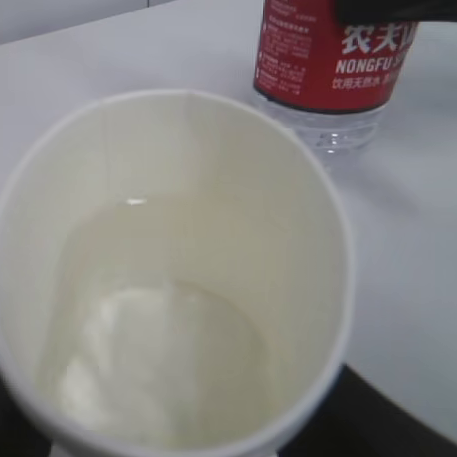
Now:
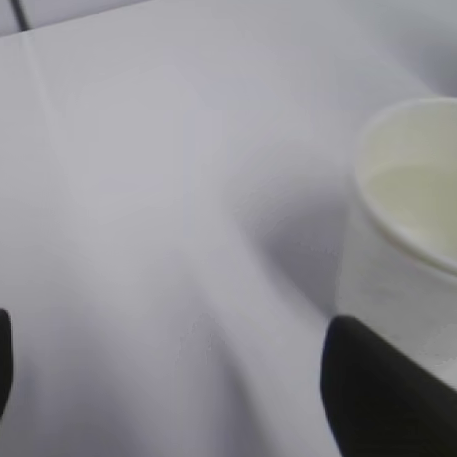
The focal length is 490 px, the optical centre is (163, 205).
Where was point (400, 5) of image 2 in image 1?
[130, 74]
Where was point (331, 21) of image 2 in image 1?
[59, 93]
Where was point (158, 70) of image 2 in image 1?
out of view
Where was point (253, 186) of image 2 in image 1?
out of view
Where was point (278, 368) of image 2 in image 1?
out of view
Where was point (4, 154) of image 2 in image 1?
out of view
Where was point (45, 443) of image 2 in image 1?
out of view
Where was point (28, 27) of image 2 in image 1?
out of view
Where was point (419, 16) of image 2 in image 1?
[148, 83]
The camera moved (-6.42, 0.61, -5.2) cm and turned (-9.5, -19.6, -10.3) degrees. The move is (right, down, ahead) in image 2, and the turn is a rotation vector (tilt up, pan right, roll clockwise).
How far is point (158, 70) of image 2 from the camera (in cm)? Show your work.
Same point in image 1: out of view, so can't triangulate
Depth by eye ≈ 34.1 cm
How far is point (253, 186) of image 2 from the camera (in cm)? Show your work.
Same point in image 1: out of view, so can't triangulate
Depth by eye ≈ 25.9 cm
